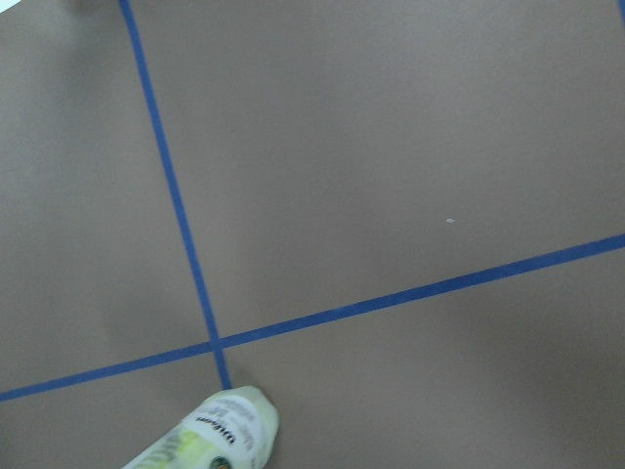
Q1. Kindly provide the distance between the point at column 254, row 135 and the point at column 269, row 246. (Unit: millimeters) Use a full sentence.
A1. Measured in 3D, the distance from the point at column 254, row 135 to the point at column 269, row 246 is 101 mm.

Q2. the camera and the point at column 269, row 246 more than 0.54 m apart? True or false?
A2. false

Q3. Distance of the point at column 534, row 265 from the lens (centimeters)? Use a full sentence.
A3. The range from the camera to the point at column 534, row 265 is 35.3 cm.

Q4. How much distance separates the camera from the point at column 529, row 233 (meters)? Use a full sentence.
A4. Along the camera's viewing axis, the point at column 529, row 233 is 0.355 m out.

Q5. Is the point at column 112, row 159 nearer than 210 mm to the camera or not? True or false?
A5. false

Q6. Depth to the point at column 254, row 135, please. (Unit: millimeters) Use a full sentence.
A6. From where the picture was taken, the point at column 254, row 135 is about 407 mm away.

